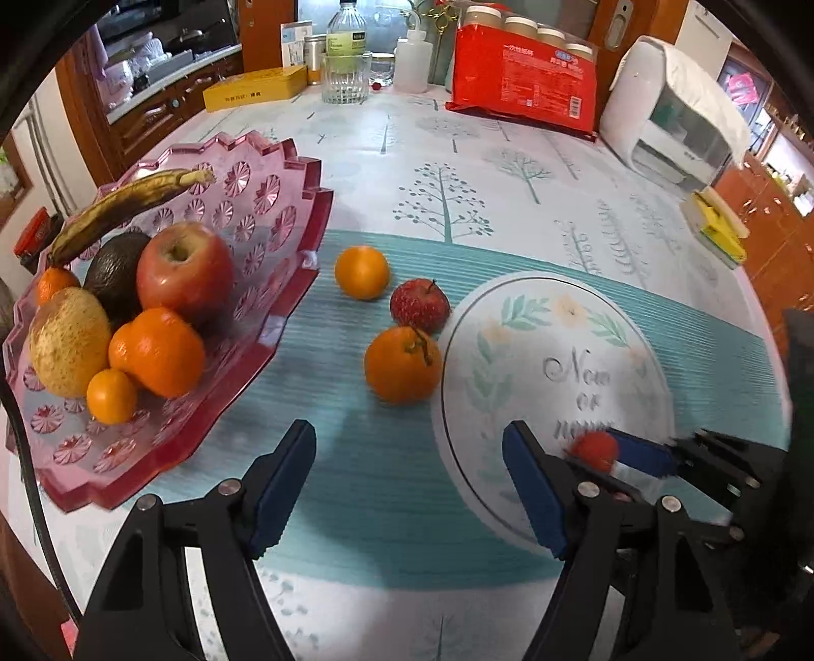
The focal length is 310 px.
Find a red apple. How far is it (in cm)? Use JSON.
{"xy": [419, 304], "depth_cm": 17.1}
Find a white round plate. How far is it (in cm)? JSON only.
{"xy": [535, 347], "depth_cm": 19.6}
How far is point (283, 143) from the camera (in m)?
0.167
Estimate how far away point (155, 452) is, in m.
0.079
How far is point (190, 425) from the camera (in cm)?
8.5
